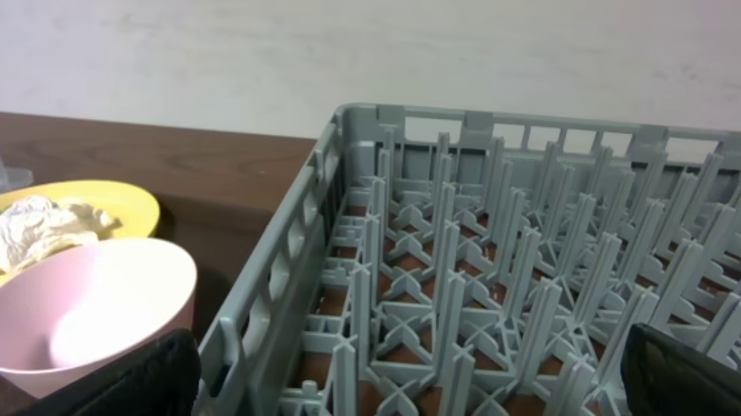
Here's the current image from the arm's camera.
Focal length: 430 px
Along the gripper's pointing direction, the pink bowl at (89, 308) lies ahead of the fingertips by 17.0 cm.
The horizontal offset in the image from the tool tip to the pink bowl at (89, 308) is 22.1 cm to the left.
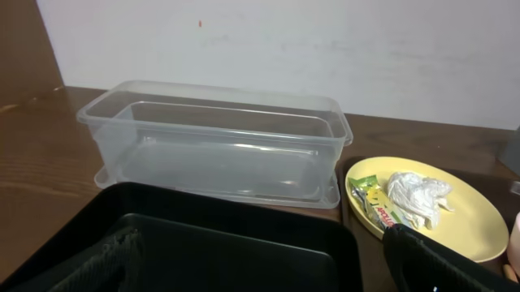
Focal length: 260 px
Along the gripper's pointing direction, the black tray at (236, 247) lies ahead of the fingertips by 13.6 cm.
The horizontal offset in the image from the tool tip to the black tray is 2.7 cm to the left.
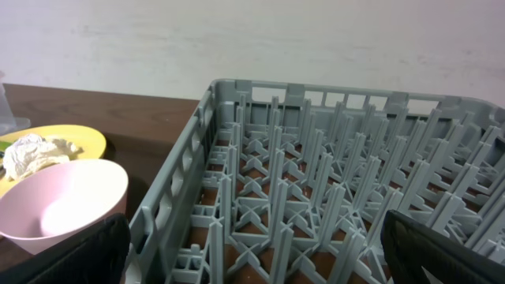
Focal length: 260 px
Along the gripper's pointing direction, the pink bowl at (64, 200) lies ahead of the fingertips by 17.0 cm.
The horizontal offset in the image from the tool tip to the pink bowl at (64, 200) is 22.1 cm to the left.
